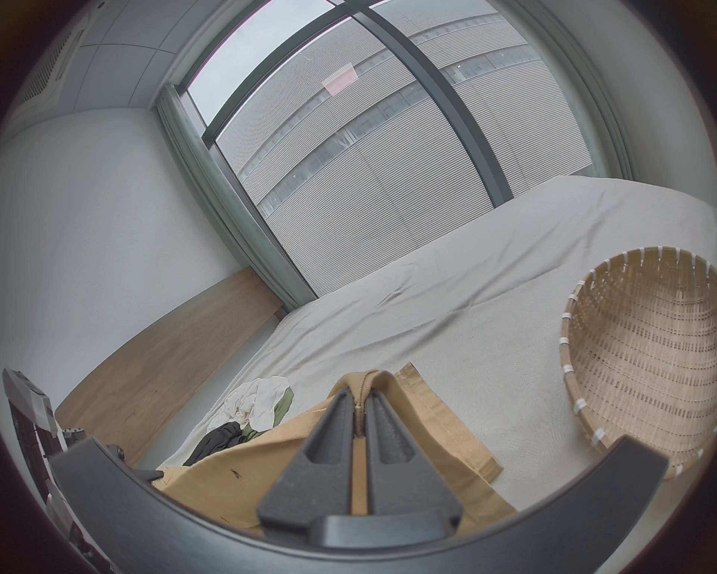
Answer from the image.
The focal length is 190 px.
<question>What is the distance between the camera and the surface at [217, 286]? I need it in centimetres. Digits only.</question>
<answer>104.7</answer>
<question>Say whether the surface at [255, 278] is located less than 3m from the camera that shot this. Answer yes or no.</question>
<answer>yes</answer>
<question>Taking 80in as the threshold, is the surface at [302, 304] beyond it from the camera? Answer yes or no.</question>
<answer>no</answer>
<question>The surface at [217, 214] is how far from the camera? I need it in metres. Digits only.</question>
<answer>1.156</answer>
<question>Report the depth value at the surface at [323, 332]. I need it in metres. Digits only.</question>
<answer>0.717</answer>
